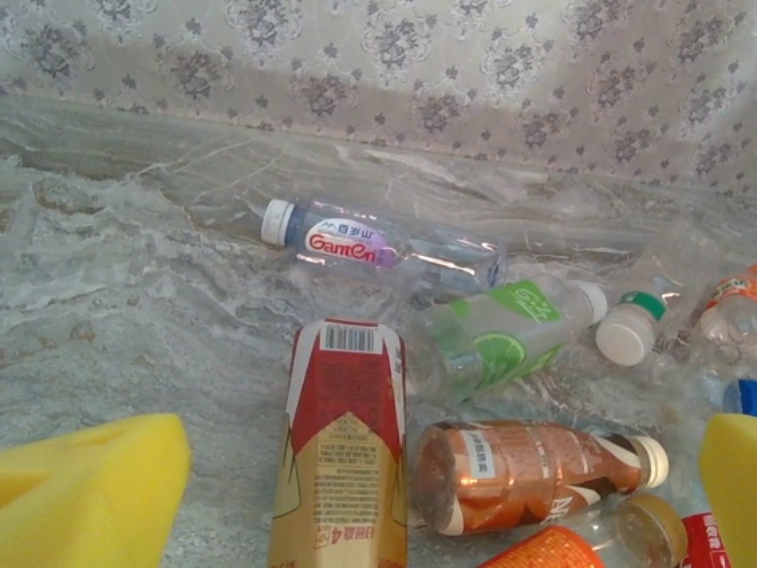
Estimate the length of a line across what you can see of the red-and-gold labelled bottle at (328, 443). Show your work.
Actual size: about 6.1 cm
Endpoints: (284, 443), (405, 443)
Size in the image = 405 - 284 = 121 px
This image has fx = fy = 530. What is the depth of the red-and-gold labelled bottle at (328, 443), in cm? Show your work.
Depth = focal length * actual size / size in the image = 530 * 6.1 / 121 = 26.7 cm
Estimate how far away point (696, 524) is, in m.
0.30
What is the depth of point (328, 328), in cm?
29.8
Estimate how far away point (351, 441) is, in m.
0.26
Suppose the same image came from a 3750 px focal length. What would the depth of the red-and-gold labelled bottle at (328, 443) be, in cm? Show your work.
Depth = focal length * actual size / size in the image = 3750 * 6.1 / 121 = 189.0 cm
